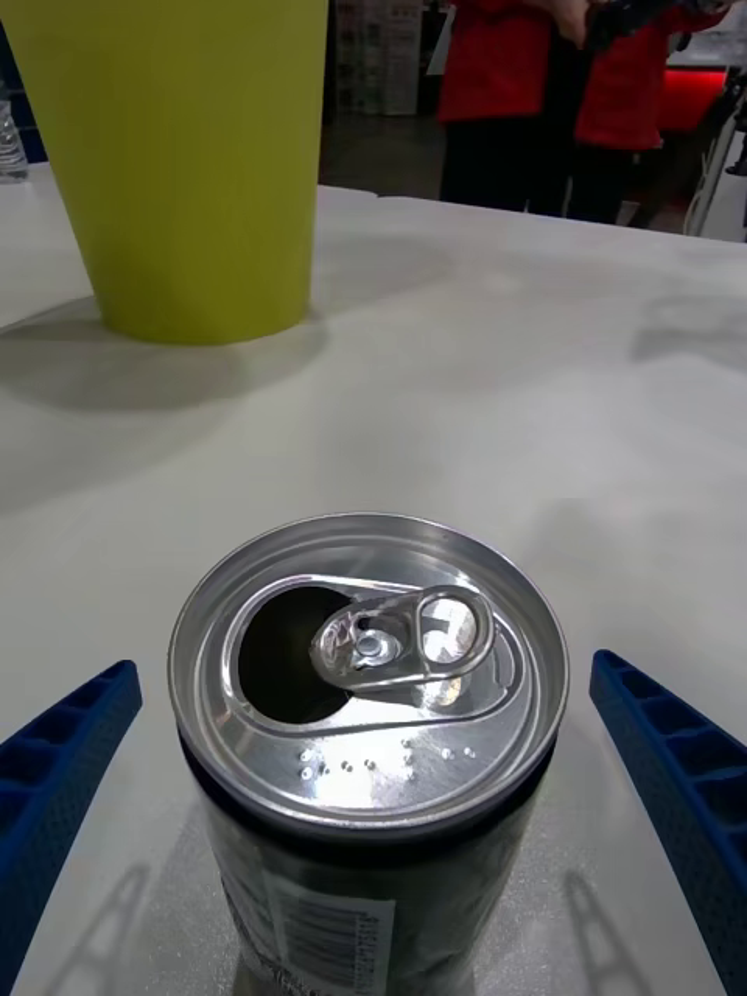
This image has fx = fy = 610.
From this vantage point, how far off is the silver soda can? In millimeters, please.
76 mm
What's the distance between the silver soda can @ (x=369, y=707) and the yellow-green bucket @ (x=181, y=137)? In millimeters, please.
360 mm
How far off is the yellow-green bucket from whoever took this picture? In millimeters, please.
335 mm
